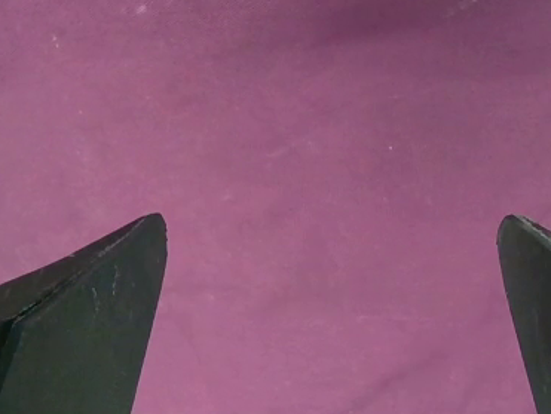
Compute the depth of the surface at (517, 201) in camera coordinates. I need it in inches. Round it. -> around 8 inches
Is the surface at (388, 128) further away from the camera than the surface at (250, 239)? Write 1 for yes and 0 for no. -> 0
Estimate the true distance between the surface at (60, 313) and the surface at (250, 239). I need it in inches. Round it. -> around 6 inches
